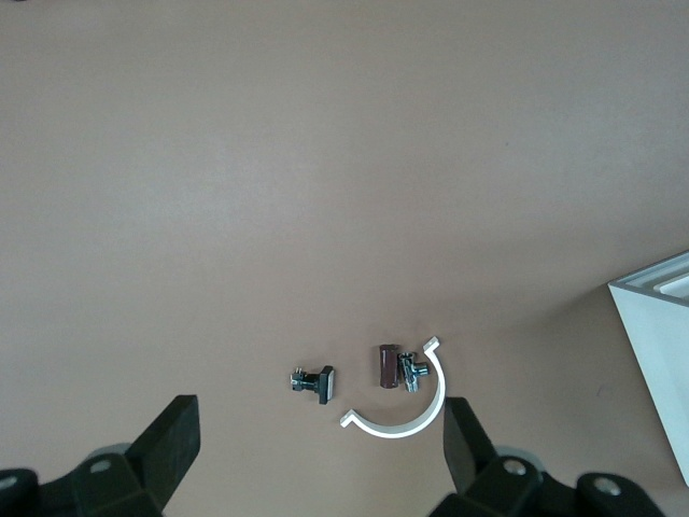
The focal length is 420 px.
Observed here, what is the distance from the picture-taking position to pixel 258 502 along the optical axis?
2.247ft

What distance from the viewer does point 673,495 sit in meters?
0.656

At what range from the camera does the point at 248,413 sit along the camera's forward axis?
0.668 meters

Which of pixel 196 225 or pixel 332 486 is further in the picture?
pixel 332 486

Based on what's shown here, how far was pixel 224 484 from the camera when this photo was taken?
68.4 centimetres

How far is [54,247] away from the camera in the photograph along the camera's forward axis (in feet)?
2.121

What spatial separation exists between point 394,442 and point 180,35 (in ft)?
2.292

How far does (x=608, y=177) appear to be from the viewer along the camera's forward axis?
60.6 centimetres

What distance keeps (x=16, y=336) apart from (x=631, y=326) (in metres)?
0.949

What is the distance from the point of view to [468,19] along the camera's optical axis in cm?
58.8

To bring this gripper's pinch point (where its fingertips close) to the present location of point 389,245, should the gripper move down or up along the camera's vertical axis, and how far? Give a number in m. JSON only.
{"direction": "up", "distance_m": 0.089}

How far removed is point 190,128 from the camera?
61.8cm

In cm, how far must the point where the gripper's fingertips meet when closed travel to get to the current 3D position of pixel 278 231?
48.9

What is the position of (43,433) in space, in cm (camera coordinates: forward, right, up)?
(68.4, -50.3, -28.2)

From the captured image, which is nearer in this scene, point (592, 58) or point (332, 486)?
point (592, 58)

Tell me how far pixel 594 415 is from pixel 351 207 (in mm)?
499

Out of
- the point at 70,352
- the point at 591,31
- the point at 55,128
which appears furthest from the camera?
the point at 70,352

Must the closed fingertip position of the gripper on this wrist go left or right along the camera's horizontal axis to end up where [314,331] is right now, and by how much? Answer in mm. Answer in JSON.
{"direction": "left", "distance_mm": 41}

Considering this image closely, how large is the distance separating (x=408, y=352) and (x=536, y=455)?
26.5cm

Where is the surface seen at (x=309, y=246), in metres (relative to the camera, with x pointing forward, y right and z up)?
(0.633, -0.058, 0.026)

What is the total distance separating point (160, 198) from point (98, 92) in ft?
0.593

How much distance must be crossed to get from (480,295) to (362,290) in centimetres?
18.0

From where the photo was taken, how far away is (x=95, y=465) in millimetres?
107

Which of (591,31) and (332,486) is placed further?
(332,486)

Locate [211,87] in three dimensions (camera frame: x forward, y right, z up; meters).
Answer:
(0.610, -0.201, 0.258)

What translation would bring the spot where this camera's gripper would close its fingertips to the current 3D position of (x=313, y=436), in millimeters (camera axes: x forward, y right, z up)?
(504, -44, -217)

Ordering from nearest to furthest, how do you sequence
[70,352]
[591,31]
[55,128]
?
[591,31] < [55,128] < [70,352]
